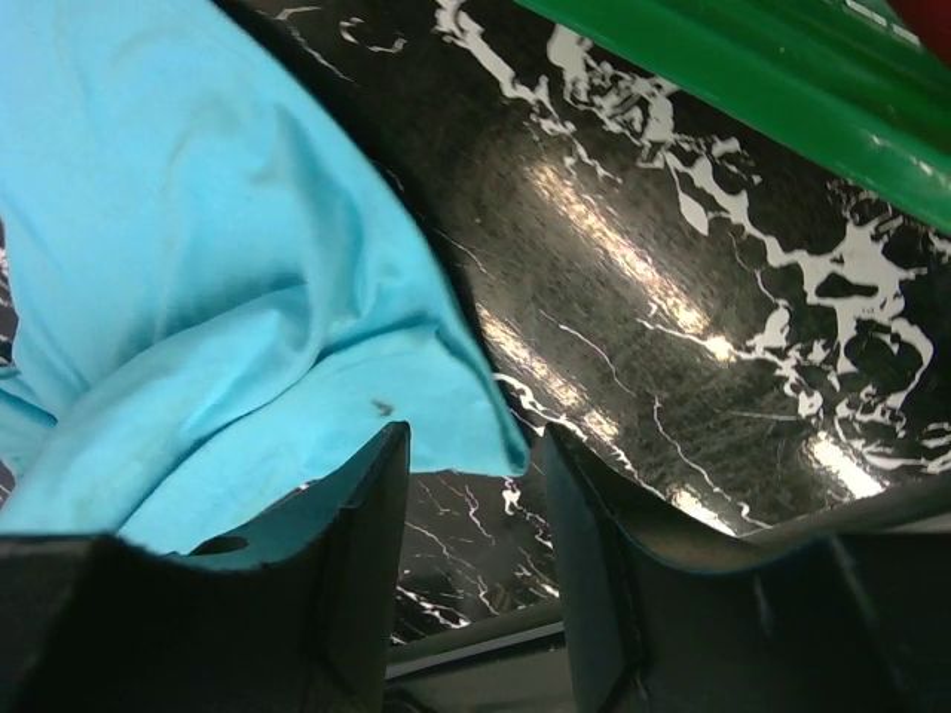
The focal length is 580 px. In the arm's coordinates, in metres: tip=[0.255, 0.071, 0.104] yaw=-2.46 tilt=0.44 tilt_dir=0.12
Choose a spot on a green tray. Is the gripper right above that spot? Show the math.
Green tray: pixel (886, 112)
Spot straight below the gripper: (570, 270)
Error right in the image ~ 0.072 m
Error up in the image ~ 0.076 m
Image right, in the arm's axes = (cos(yaw), sin(yaw)) = (cos(-2.46), sin(-2.46)) = (-0.777, -0.630)
Image up, in the arm's axes = (-sin(yaw), cos(yaw)) = (0.630, -0.777)
Move = error right * image right + error up * image up = 0.072 * (-0.777, -0.630) + 0.076 * (0.630, -0.777) = (-0.008, -0.104) m
Goal = tip + move = (0.255, 0.071) + (-0.008, -0.104) = (0.247, -0.033) m
Distance to move = sqrt((-0.008)**2 + (-0.104)**2) = 0.104 m
Lined up (within 0.02 m)? 0.104 >= 0.02, so no
